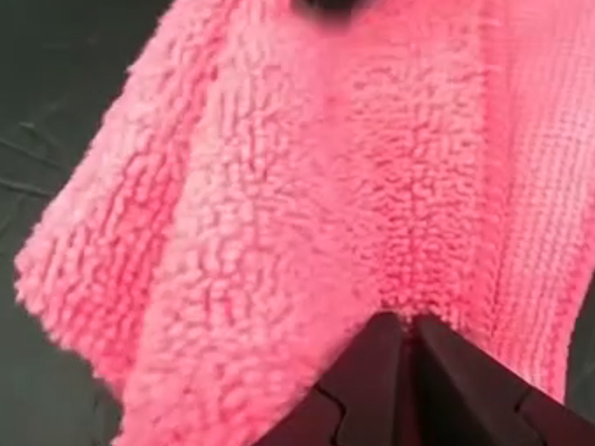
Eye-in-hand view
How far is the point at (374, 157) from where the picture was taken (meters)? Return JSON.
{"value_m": 0.112}
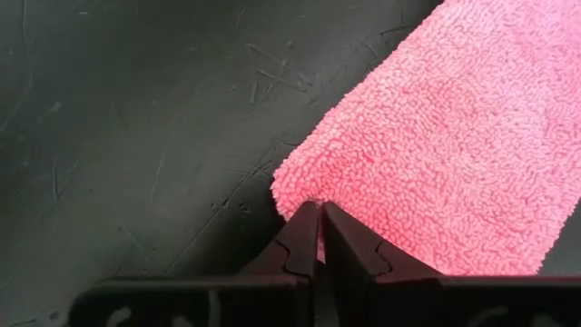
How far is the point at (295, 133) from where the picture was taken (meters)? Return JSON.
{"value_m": 0.120}
